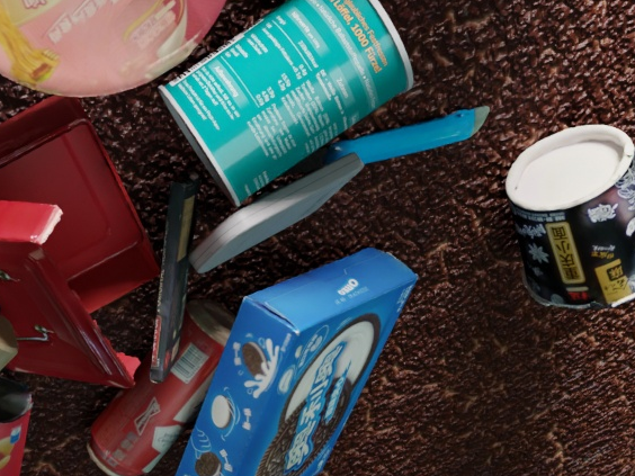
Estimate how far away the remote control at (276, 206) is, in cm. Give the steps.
Edge pixels: (188, 260), (364, 162)
Actual size across the line of sight: about 15.1 cm
Apparent size = sqrt((364 - 188)^2 + (260 - 162)^2) = 201 px
Focal length: about 1030 px
Distance from the camera = focal length * actual size / apparent size = 1030 * 15.1 / 201 = 77.4 cm
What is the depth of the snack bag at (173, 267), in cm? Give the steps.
Edge pixels: (184, 181), (162, 382)
Actual size across the line of sight: about 15.3 cm
Apparent size = sqrt((184 - 162)^2 + (382 - 181)^2) = 202 px
Distance from the camera = focal length * actual size / apparent size = 1030 * 15.3 / 202 = 78.0 cm
